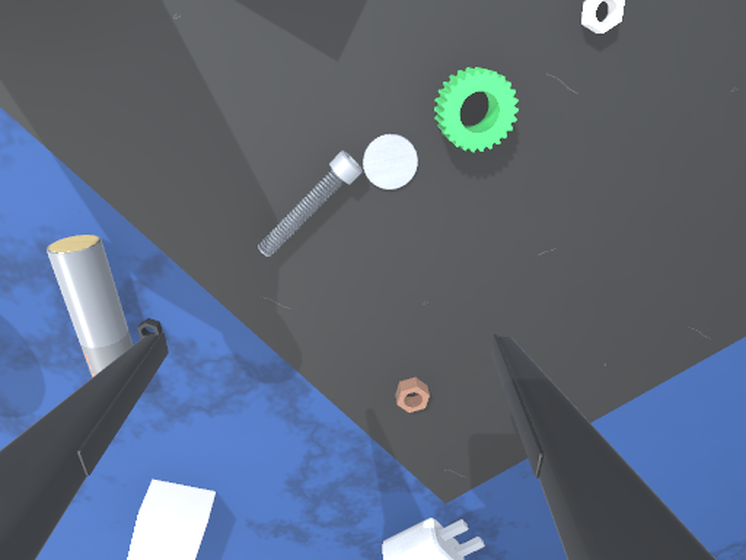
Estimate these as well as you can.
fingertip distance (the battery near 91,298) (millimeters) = 154
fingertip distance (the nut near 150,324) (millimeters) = 163
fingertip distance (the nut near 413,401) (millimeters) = 173
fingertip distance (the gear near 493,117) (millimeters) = 132
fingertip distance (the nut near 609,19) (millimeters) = 171
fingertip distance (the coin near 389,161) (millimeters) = 121
